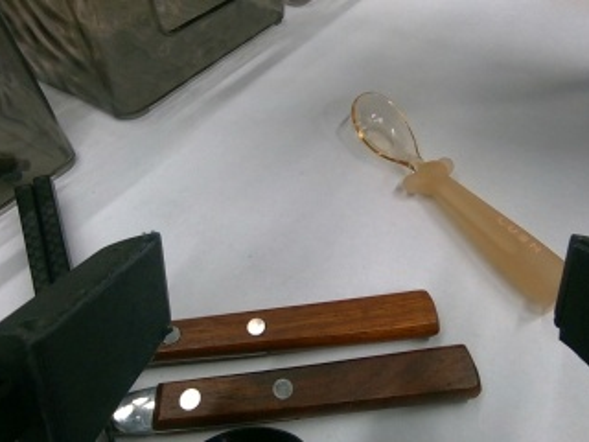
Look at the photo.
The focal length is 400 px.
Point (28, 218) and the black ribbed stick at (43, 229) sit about 0.008 meters from each other.
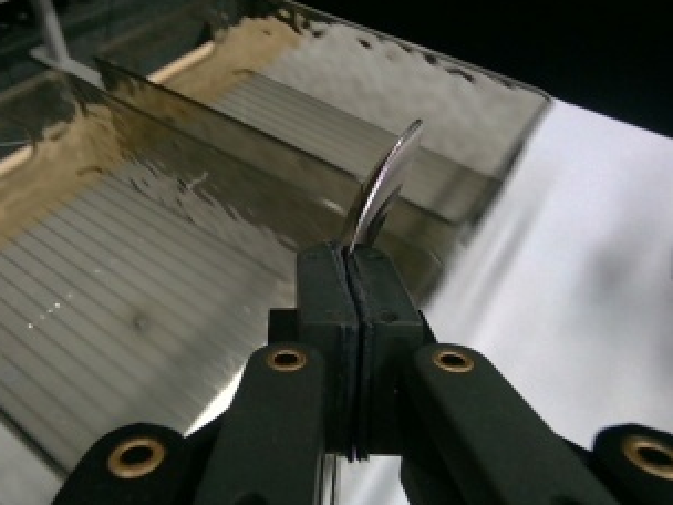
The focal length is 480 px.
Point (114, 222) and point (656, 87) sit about 0.633 meters from each other.
